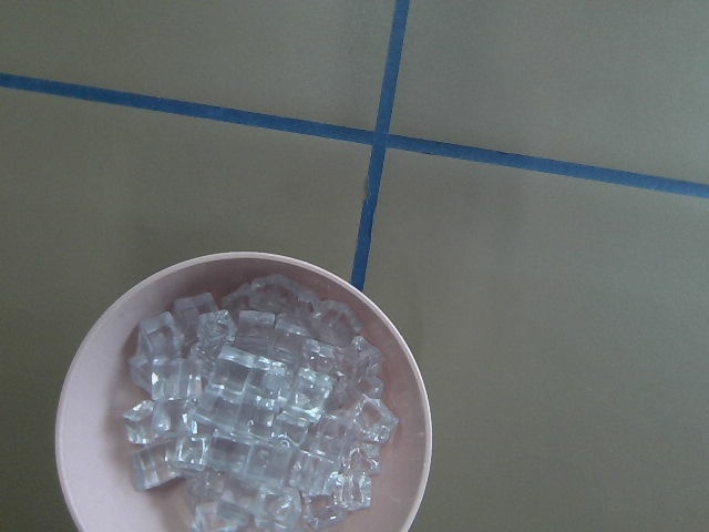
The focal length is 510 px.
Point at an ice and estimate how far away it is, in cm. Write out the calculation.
Position in the image: (139, 418)
Edges: (138, 404), (139, 442)
Apparent span = sqrt((139 - 138)^2 + (442 - 404)^2) = 38 px
Real span: about 2.4 cm
Depth = focal length * real span / apparent span = 510 * 2.4 / 38 = 32.2 cm
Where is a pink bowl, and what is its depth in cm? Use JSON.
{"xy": [100, 392], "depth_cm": 30.4}
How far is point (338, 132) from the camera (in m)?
0.374
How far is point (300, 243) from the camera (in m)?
0.372
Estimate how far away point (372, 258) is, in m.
0.373
